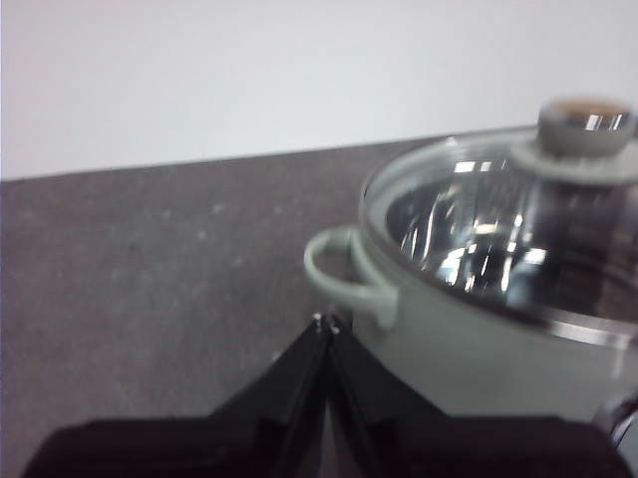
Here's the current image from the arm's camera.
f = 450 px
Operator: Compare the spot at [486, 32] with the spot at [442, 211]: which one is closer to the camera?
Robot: the spot at [442, 211]
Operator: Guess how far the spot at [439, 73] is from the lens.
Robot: 0.77 meters
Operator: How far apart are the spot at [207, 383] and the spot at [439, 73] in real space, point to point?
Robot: 0.64 meters
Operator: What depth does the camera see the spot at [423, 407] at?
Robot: 0.08 meters
